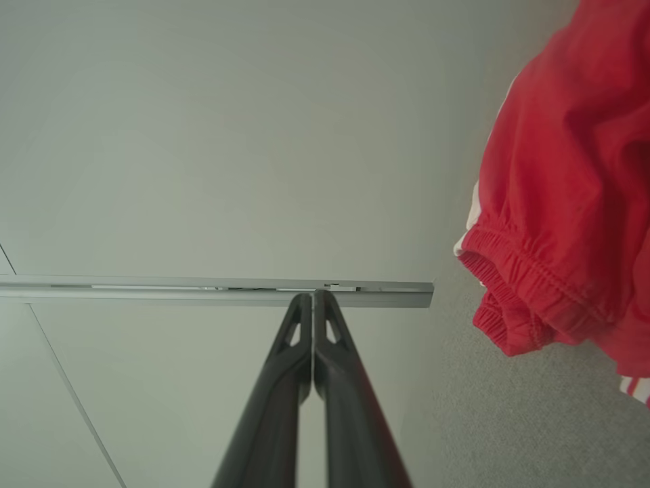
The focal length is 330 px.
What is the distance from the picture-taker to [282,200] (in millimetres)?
691

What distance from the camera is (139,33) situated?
1.815 ft

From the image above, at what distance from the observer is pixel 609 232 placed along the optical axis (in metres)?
0.124

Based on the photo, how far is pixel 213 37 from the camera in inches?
22.17

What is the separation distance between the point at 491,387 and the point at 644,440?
0.430 feet

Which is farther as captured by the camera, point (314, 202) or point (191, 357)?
point (191, 357)

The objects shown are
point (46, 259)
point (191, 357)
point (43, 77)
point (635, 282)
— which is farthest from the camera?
point (191, 357)

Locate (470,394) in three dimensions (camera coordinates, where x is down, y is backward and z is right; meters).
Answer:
(0.143, -0.311, 0.139)

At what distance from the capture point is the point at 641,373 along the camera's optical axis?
0.129 metres

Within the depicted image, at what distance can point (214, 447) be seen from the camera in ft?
3.376

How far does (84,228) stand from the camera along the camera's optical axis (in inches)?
27.31

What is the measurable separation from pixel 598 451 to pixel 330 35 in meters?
0.618

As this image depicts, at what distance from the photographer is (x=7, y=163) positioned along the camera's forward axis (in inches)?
24.62

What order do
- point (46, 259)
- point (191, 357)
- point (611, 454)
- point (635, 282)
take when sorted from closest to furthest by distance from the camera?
point (635, 282)
point (611, 454)
point (46, 259)
point (191, 357)

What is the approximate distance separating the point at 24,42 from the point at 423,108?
691mm

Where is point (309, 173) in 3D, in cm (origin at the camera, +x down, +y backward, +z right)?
(-13.9, -66.9, -3.1)

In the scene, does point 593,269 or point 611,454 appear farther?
point 611,454

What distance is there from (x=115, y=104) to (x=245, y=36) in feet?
0.858

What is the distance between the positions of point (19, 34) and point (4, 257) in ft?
1.536

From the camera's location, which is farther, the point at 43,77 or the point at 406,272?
the point at 406,272

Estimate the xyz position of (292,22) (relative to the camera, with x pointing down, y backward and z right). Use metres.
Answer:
(-0.356, -0.560, -0.053)

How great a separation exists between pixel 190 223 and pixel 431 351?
0.535m

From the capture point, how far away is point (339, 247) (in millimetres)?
748
